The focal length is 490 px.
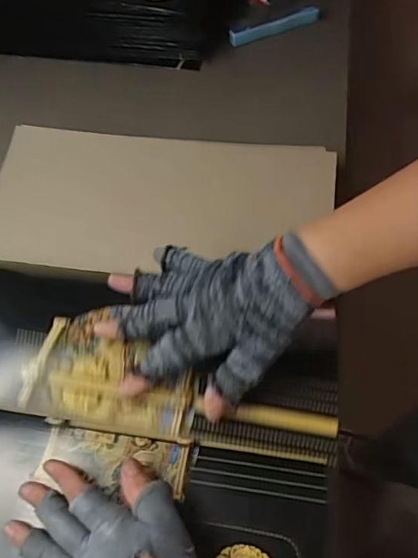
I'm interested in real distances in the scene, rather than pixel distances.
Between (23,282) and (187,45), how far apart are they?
43.3 centimetres

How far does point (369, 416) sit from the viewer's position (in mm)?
896

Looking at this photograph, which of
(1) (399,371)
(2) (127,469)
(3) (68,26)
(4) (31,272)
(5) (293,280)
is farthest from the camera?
(1) (399,371)

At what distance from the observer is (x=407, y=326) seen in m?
0.832

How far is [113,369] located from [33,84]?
561 mm

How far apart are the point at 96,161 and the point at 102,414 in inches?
12.52

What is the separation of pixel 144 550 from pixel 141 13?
2.114 feet

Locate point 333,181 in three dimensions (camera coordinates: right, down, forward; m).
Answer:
(0.146, -0.115, 0.567)

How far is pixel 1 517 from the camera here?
0.427m

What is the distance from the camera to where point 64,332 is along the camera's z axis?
422 millimetres

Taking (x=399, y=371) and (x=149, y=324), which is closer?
(x=149, y=324)

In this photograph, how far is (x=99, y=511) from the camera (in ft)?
1.277

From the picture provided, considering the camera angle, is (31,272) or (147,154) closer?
(31,272)

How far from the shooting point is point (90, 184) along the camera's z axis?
23.49 inches

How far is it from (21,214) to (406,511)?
975 mm

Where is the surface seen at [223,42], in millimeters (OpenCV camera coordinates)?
(22, -379, 757)

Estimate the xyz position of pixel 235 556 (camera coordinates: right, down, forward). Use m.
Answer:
(0.020, 0.208, 0.394)

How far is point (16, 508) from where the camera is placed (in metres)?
0.430

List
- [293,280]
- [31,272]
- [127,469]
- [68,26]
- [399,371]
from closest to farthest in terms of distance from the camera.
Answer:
1. [293,280]
2. [127,469]
3. [31,272]
4. [68,26]
5. [399,371]

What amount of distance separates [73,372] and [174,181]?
271mm

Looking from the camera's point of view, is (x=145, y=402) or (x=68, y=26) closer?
(x=145, y=402)

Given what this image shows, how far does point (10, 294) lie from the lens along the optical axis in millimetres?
507

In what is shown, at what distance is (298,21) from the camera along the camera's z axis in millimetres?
734
